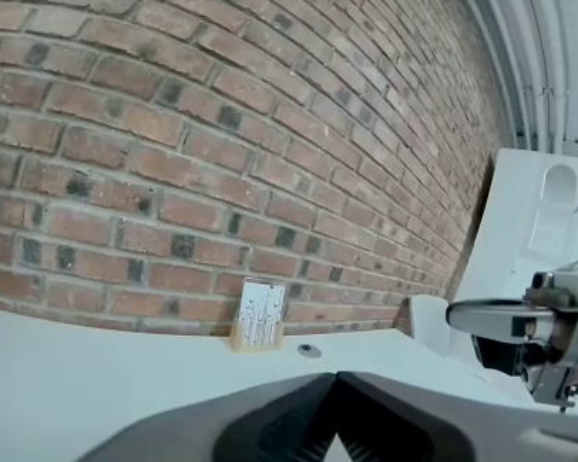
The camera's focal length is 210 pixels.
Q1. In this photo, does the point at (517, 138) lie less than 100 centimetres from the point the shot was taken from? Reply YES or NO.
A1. NO

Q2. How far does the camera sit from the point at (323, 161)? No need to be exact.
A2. 48 centimetres

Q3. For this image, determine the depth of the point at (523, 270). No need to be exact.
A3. 73 centimetres

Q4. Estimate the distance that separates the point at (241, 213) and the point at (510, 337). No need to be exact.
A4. 43 centimetres

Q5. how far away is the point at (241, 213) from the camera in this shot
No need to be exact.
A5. 42 centimetres

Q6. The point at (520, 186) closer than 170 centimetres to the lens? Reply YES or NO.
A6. YES

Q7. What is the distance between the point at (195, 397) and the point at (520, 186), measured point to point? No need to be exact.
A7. 160 centimetres

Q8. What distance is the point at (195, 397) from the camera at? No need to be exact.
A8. 24 centimetres

